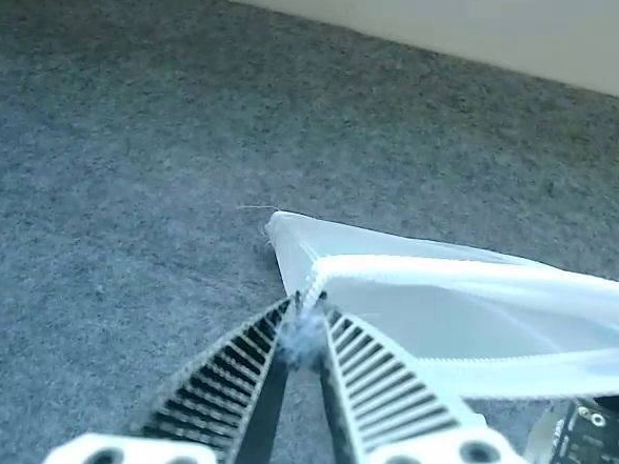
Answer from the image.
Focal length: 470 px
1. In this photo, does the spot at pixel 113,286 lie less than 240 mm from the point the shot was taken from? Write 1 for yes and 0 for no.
0
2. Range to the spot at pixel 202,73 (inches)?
16.1
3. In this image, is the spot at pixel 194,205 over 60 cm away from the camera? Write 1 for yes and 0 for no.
0
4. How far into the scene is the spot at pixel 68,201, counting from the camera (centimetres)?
33.7
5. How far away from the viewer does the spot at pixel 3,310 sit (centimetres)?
29.5
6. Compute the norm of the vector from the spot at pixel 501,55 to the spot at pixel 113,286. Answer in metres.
0.379
